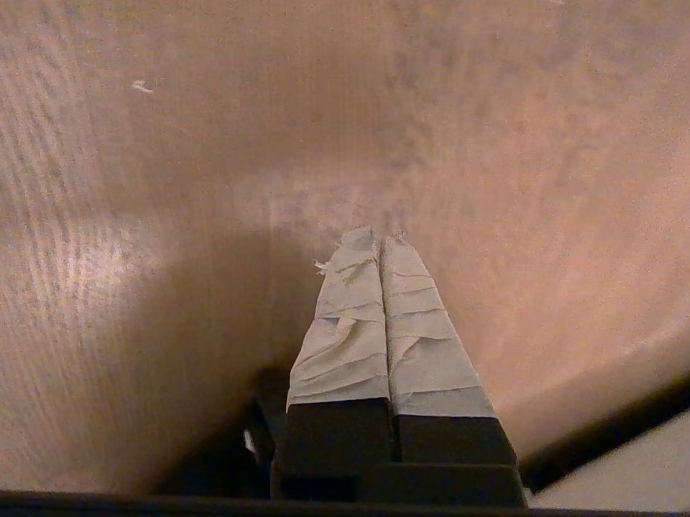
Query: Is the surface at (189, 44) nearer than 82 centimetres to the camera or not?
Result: Yes.
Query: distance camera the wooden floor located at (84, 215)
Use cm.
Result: 36.8 centimetres.
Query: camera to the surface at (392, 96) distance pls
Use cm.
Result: 46.5 centimetres.
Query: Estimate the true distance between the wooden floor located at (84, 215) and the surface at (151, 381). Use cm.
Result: 20.7 centimetres.
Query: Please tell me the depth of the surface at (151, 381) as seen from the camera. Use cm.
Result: 49.0 centimetres.
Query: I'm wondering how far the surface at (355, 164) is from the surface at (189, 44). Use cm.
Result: 19.9 centimetres.
